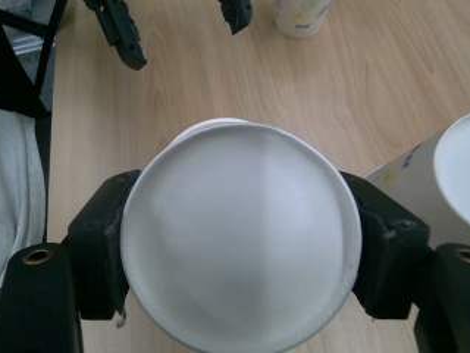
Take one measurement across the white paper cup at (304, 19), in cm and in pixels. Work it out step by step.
True size: about 5.0 cm
Endpoints: (276, 19), (325, 19)
Size in pixels = 325 - 276 = 49 px
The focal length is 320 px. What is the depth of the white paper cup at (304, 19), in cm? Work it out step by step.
Distance from the camera = focal length * true size / size in pixels = 320 * 5.0 / 49 = 32.7 cm
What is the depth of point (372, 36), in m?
0.34
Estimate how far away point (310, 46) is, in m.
0.35
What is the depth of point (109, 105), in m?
0.36
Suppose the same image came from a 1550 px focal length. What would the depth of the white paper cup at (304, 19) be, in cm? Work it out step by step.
Distance from the camera = focal length * true size / size in pixels = 1550 * 5.0 / 49 = 158.2 cm
